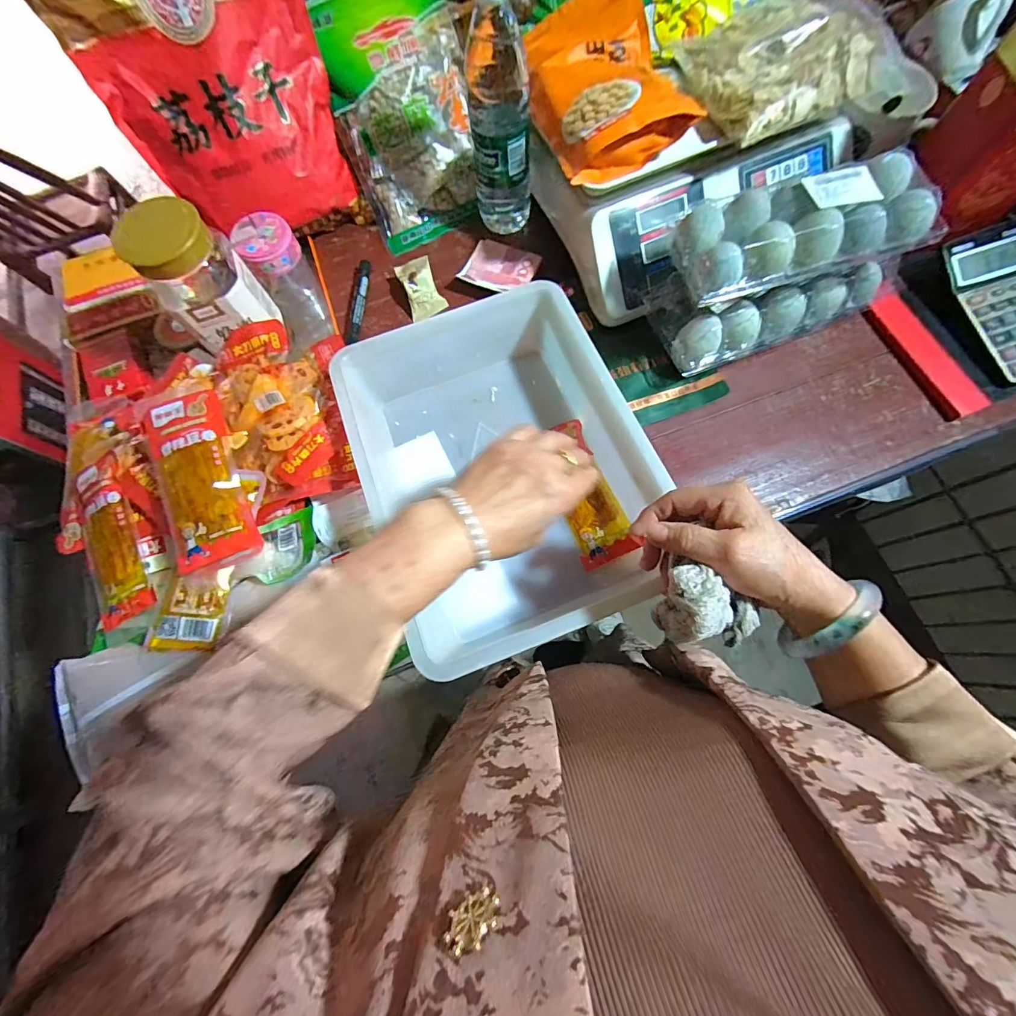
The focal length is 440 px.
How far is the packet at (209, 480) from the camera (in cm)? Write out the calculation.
Edge pixels: (182, 385), (227, 562)
Real span across the line of sight ≈ 16.0 cm
Span in the image = √((227 - 182)² + (562 - 385)²) = 183 px
Distance = focal length · real span / span in the image = 440 · 16.0 / 183 = 38.5 cm
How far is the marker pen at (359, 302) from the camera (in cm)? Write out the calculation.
Edge pixels: (366, 260), (349, 344)
Real span across the line of sight ≈ 10.5 cm
Span in the image = √((366 - 349)² + (344 - 260)²) = 86 px
Distance = focal length · real span / span in the image = 440 · 10.5 / 86 = 53.7 cm
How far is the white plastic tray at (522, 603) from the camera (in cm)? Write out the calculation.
Edge pixels: (454, 308), (567, 634)
Real span across the line of sight ≈ 33.9 cm
Span in the image = √((567 - 454)² + (634 - 308)²) = 345 px
Distance = focal length · real span / span in the image = 440 · 33.9 / 345 = 43.2 cm
